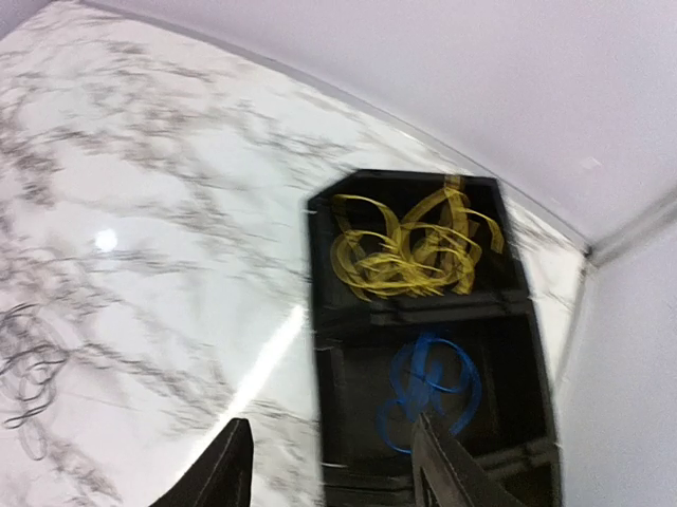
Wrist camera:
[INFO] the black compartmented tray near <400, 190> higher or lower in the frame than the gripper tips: higher
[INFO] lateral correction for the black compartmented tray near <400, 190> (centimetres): right by 6.1
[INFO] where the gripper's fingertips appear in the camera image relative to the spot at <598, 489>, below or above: above
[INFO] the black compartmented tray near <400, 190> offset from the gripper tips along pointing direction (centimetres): 23.8
